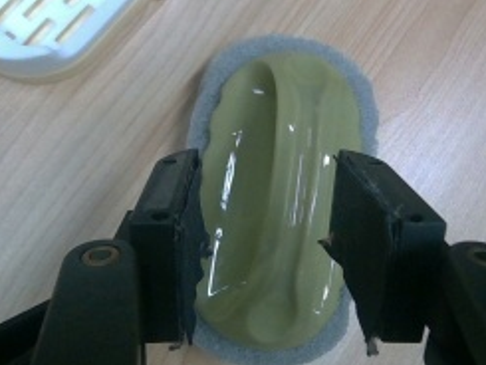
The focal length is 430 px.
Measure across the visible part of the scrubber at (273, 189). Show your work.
Real size ≈ 13.5 cm
Endpoints: (245, 363), (299, 38)
Size in the image = √((299 - 245)² + (363 - 38)²) = 329 px
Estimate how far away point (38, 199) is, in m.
0.187
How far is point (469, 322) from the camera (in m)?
0.061
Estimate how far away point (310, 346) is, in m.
0.164
